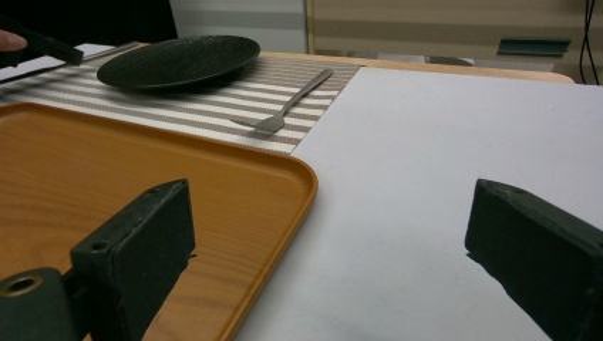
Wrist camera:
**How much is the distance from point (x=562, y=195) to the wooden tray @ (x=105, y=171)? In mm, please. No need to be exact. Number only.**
326

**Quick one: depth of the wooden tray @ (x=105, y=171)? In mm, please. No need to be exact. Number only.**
242

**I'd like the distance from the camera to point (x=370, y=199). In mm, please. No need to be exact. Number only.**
203

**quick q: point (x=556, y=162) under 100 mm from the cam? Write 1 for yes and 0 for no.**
0

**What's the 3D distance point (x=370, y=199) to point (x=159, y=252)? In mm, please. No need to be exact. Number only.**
152

